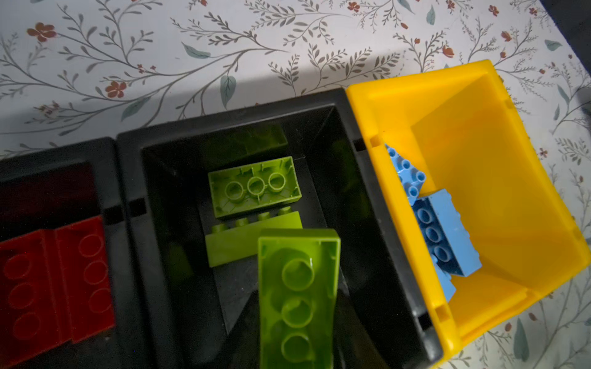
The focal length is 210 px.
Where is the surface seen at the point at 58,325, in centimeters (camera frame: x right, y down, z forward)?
(-13.4, 7.5, 11.7)

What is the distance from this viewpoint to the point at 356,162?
113 millimetres

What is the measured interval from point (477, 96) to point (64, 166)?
244mm

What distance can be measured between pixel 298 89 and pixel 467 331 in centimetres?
22.4

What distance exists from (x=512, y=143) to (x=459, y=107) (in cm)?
4.2

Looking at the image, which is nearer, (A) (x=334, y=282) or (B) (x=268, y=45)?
(A) (x=334, y=282)

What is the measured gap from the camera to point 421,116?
0.184 m

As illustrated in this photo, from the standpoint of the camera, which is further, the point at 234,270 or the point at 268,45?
the point at 268,45

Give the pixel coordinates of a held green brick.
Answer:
[297, 297]

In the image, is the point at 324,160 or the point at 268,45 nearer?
the point at 324,160

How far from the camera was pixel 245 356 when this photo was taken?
62 millimetres

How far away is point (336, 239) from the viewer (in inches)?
2.94

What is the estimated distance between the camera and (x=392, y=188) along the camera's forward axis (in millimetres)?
111

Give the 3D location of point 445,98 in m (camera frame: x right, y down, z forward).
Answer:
(0.118, -0.063, 0.162)

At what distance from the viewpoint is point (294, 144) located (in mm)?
150

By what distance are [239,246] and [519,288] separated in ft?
0.669

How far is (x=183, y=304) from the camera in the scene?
0.096 meters

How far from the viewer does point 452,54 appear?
0.830 ft
